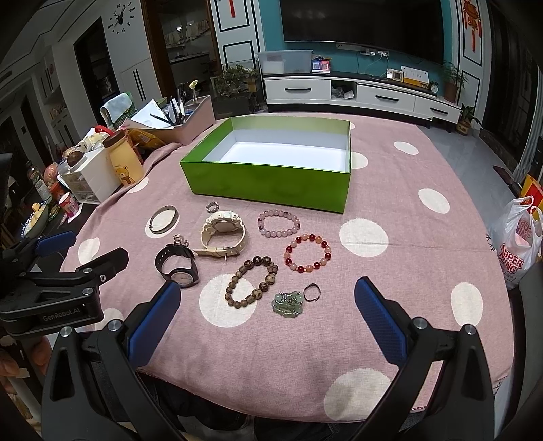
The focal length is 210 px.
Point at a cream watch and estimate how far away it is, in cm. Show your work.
Pixel: (221, 221)
Edges: (214, 256), (234, 212)
Span in the image = sqrt((234 - 214)^2 + (256 - 212)^2) = 48 px
Real span ≈ 6.4 cm
Depth = focal length * real span / span in the image = 210 * 6.4 / 48 = 28.0 cm
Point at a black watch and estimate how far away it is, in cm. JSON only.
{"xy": [185, 277], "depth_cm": 24.0}
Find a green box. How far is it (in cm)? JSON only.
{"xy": [238, 166], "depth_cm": 29.7}
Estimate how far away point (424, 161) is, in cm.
38.5
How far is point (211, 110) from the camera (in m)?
0.609
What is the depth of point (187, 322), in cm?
21.6
